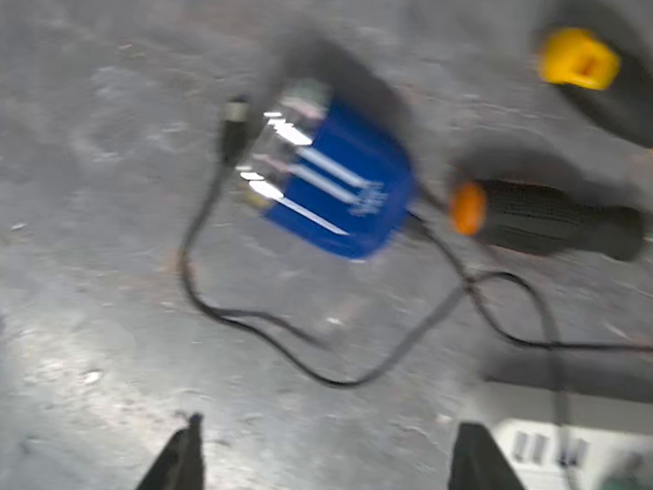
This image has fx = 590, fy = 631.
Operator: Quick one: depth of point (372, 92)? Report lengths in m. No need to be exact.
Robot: 0.25 metres
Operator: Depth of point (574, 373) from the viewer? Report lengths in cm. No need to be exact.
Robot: 32 centimetres
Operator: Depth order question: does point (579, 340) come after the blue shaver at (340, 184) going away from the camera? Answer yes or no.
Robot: yes
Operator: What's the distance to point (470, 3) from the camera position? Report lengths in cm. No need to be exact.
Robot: 25 centimetres
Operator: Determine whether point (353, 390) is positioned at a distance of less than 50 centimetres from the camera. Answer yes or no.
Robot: yes
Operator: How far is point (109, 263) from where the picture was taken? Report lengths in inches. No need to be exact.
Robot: 10 inches
